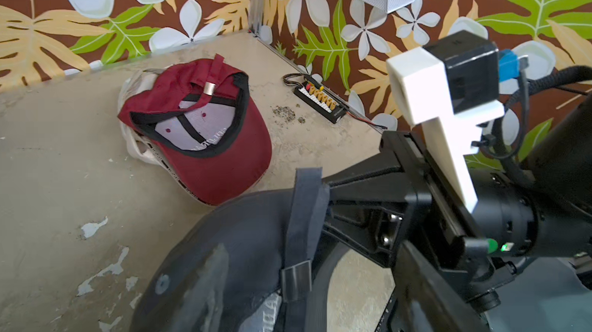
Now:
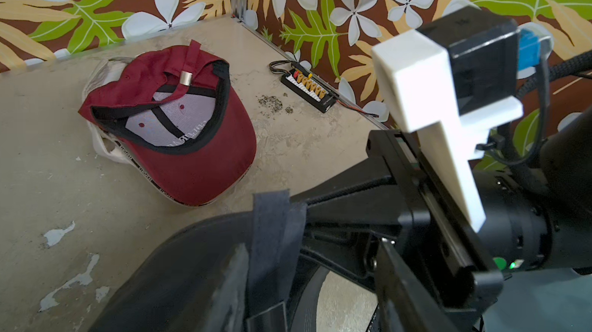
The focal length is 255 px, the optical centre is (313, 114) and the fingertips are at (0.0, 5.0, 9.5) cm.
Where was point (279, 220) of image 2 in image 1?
[313, 192]
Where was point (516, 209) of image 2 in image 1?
[506, 199]
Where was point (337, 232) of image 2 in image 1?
[353, 215]
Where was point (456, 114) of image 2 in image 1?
[451, 112]
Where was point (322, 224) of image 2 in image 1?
[342, 201]
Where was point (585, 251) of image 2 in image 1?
[569, 240]
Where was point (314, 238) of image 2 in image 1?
[333, 217]
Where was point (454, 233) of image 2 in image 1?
[451, 212]
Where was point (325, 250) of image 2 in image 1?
[342, 228]
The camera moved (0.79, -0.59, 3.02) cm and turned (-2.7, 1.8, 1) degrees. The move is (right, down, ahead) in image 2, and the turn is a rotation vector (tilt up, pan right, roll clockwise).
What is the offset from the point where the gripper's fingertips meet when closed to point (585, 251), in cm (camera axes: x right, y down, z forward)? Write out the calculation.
In image 1: (569, 240)
Lens distortion: small
With the camera's turn undone = (569, 240) rotated by (2.7, -1.8, -1) degrees = (550, 218)
Parallax in x = 550 - 585 = -35 px
Pixels from centre = 550 - 313 = 237 px
Depth = (focal length × move right - pixels from centre × move ahead) / parallax = (255 × 0.79 - 237 × 3.02) / (-35) = (201.45 - 715.74) / (-35) = -514.29 / (-35) = 14.7 cm
Right of the camera ≈ 15.7 cm
Down from the camera ≈ 7.4 cm
From the fingertips = (right, down, depth) - fingertips = (15.7, 7.4, 14.7) - (0.0, 5.0, 9.5) = (15.7, 2.4, 5.2) cm
Would the fingertips close on that exact spot? no
